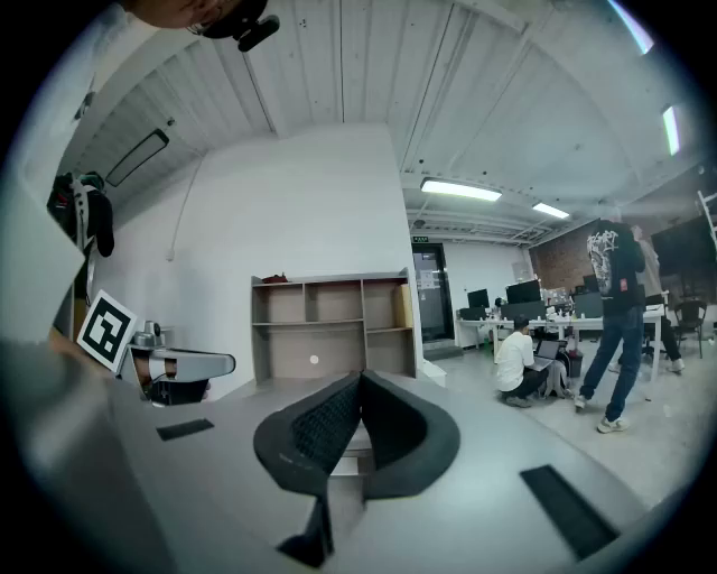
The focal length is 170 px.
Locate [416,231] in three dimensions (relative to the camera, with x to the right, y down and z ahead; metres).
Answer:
(1.230, -1.231, 3.539)

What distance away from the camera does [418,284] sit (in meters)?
3.888

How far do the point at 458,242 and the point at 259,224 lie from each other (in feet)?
14.339

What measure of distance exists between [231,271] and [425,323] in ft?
12.275

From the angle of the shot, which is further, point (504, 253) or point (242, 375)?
point (504, 253)

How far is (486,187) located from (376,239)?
75.04 inches

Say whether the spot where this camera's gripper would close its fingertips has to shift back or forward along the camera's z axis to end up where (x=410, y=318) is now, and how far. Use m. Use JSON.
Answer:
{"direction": "forward", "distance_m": 0.721}

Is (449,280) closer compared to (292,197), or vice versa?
(292,197)

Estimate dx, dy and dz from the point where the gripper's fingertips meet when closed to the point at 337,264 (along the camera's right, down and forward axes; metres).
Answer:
(-0.132, -0.195, 0.916)

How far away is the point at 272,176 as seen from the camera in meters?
1.126

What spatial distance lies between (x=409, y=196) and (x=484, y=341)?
3.685 m

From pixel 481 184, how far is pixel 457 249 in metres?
1.972

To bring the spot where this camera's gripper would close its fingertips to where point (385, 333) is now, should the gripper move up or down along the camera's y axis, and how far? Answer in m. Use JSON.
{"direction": "down", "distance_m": 0.218}

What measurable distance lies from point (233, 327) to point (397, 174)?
5.278 feet

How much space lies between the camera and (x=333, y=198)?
1.101 m

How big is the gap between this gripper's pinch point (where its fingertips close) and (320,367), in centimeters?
93.3

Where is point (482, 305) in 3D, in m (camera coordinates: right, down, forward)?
(2.305, 0.346, 2.795)

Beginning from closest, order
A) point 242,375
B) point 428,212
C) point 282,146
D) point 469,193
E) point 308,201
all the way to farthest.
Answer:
1. point 242,375
2. point 308,201
3. point 282,146
4. point 469,193
5. point 428,212

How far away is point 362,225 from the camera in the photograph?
42.21 inches

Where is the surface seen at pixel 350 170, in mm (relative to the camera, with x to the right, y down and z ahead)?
(-80, -894, 1151)

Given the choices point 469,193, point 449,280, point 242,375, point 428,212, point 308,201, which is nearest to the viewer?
point 242,375

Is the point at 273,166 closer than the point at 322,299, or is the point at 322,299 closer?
the point at 322,299

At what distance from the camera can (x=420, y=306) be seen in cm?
379.7

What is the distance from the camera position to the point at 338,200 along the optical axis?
110.0 centimetres

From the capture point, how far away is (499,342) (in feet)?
7.759

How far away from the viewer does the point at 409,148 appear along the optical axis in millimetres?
1627

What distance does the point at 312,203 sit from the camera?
108.9 centimetres
